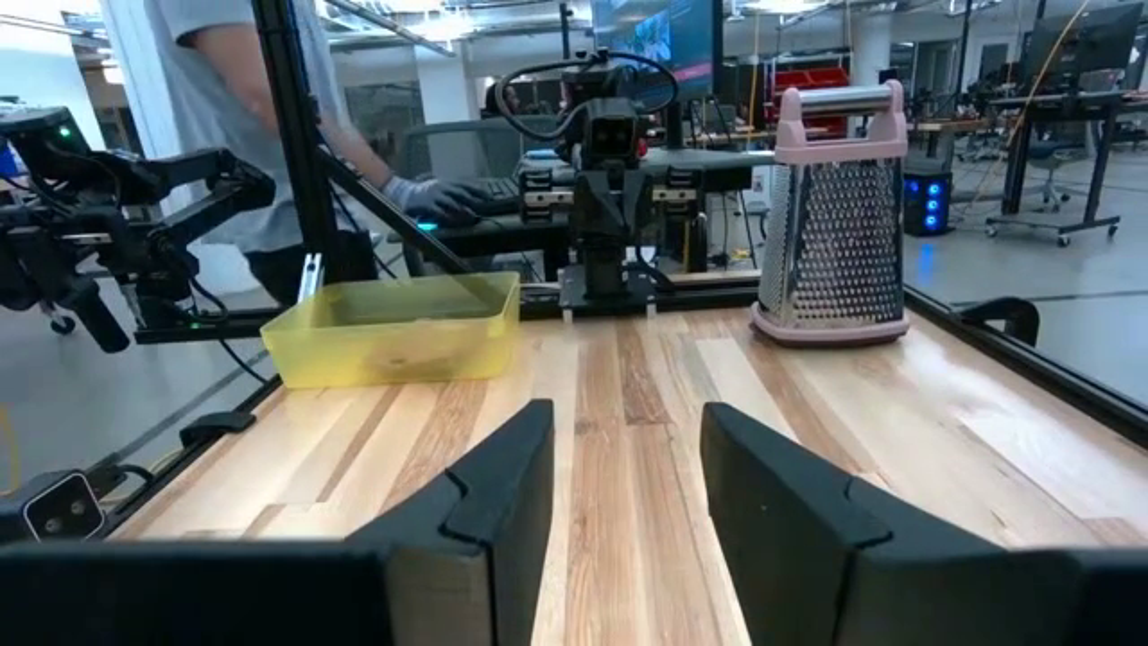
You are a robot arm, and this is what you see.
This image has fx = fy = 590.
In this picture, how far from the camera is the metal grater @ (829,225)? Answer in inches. 22.8 inches from the camera.
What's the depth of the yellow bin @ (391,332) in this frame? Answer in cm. About 58.6 centimetres.
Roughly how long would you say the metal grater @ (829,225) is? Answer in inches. Around 9.9 inches, longest side.
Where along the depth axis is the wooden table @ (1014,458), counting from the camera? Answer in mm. 408 millimetres, roughly.
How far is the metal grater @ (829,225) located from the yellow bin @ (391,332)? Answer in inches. About 17.7 inches, straight-line.
